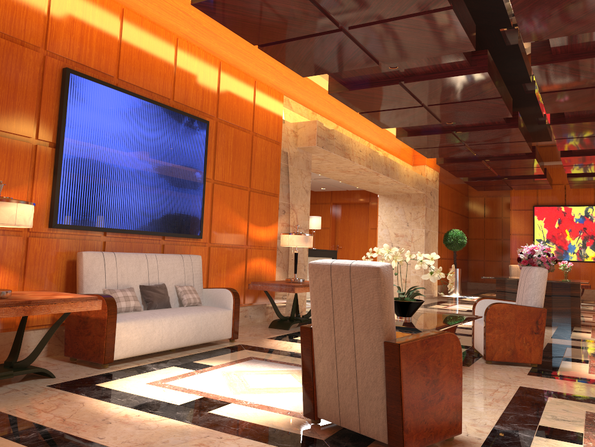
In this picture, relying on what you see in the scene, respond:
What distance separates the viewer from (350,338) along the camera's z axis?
275cm

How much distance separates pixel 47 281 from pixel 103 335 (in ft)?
2.66

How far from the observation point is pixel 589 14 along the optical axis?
4725 mm

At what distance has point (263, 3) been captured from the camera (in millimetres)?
4772

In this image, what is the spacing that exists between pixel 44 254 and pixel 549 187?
14.4m

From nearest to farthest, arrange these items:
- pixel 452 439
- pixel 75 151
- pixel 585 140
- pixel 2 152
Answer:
pixel 452 439 → pixel 2 152 → pixel 75 151 → pixel 585 140

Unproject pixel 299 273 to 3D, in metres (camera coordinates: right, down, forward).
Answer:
(0.03, 1.16, 8.45)

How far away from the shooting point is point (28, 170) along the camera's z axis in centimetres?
438

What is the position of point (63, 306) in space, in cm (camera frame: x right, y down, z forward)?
(-167, 74, 367)

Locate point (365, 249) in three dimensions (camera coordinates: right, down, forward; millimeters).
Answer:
(2106, 1463, 16015)

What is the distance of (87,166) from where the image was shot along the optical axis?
4.83 m

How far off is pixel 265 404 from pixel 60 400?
1312mm

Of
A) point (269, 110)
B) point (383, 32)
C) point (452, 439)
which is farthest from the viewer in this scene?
point (269, 110)

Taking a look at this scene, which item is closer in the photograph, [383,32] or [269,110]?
[383,32]

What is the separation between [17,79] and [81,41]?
796 millimetres

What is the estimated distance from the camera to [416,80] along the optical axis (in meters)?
6.69

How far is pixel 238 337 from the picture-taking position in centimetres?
603

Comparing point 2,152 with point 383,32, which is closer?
point 2,152

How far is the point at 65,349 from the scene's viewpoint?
4385 mm

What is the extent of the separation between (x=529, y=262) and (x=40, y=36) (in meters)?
8.07

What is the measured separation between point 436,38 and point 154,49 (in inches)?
119

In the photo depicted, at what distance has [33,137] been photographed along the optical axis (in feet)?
14.6

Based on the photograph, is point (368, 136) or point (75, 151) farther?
point (368, 136)
